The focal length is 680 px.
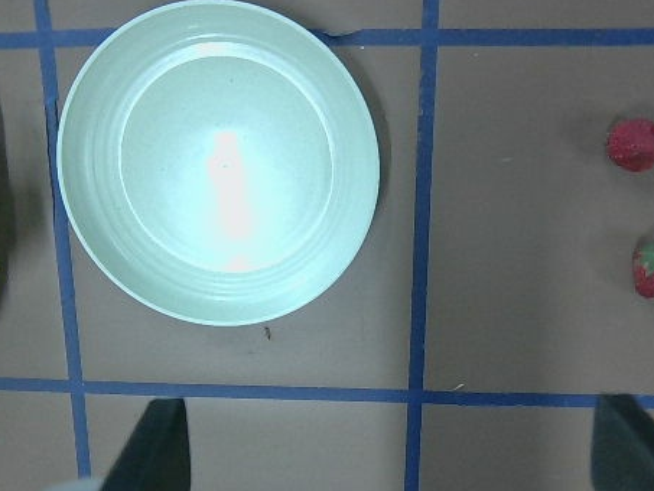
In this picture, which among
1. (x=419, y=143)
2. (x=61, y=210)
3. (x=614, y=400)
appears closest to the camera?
(x=614, y=400)

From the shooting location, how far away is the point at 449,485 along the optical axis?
478 millimetres

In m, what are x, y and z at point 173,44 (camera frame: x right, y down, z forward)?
(-0.091, -0.120, 0.403)

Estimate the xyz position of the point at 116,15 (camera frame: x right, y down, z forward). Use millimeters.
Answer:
(-129, -141, 415)

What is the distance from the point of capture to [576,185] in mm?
420

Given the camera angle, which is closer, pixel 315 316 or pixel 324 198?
pixel 324 198

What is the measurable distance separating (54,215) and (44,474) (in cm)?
19.6

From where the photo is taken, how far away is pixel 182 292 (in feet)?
1.438

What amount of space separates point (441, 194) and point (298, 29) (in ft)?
0.438

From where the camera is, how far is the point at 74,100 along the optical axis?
405mm

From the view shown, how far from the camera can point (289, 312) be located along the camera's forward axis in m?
0.454

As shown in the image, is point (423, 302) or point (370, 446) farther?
point (370, 446)

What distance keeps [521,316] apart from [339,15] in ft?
0.736

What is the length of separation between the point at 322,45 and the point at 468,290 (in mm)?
182

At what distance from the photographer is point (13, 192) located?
0.448 metres

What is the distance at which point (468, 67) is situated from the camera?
1.335 ft

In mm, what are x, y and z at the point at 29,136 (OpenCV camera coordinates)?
(-191, -70, 438)

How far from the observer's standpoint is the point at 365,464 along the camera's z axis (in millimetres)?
478

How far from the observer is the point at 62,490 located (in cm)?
49.6

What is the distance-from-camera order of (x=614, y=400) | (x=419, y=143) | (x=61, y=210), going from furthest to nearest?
(x=61, y=210)
(x=419, y=143)
(x=614, y=400)

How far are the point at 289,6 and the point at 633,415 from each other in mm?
338

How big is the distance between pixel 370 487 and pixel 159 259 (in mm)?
220
